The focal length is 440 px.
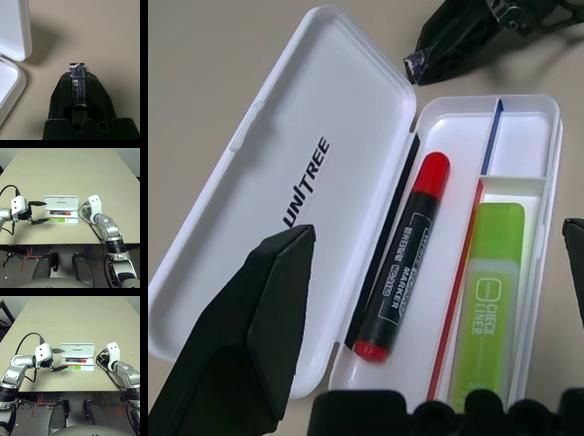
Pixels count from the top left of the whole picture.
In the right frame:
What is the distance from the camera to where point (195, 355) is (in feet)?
0.26

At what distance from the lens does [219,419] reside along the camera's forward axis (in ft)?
0.26

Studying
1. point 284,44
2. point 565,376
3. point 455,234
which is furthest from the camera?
point 284,44

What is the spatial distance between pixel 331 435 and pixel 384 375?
15.1 cm

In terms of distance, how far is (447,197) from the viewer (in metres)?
0.25

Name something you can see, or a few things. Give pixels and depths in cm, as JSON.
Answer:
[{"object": "red cap", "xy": [432, 174], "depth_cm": 25.2}, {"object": "lime-green highlighter", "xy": [491, 300], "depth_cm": 20.0}]

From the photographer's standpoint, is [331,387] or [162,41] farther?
[162,41]

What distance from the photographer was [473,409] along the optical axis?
6.3cm

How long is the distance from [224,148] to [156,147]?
7.4 centimetres

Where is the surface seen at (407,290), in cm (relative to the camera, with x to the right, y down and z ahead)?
(2.1, 3.7, 22.0)

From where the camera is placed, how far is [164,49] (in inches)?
19.51

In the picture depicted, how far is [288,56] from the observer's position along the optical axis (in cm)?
22.7

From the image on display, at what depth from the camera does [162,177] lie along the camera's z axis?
1.182 ft

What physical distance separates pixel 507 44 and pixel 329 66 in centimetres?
14.5

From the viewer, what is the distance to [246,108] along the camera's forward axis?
0.38 meters

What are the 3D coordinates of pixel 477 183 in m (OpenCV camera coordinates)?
(0.063, -0.020, 0.242)

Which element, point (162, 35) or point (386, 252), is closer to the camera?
point (386, 252)

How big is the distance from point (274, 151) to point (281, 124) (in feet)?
0.05
